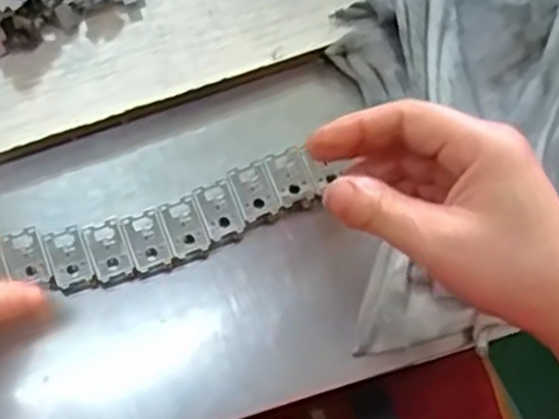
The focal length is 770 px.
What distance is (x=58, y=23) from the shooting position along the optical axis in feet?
1.496

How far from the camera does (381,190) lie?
13.90 inches

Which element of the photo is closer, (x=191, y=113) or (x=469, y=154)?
(x=469, y=154)

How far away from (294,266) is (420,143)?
0.453 feet

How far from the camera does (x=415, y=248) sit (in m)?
0.339

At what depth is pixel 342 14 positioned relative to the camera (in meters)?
0.487

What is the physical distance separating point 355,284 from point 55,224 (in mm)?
181

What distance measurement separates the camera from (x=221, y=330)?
1.498 ft

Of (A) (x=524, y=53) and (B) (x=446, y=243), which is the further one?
(A) (x=524, y=53)

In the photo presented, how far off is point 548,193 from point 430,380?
9.38 inches

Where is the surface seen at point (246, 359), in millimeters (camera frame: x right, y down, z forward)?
(-20, 89, 454)

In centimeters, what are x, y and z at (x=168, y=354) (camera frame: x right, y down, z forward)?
(-6.5, 8.6, 44.9)

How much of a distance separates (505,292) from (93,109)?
0.264 metres

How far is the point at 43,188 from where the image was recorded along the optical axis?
1.471 ft

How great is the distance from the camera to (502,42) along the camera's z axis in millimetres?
447

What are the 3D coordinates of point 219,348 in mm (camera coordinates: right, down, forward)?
(-36, 82, 454)

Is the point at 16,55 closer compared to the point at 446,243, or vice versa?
the point at 446,243

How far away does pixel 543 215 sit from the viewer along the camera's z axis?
33.0cm

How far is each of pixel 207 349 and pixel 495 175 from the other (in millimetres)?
202

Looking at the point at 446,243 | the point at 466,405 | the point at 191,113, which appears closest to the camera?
the point at 446,243

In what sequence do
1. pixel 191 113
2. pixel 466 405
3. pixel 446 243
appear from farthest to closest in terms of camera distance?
pixel 466 405
pixel 191 113
pixel 446 243

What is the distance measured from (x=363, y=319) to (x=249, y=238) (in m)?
0.082

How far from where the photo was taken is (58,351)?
43.5cm
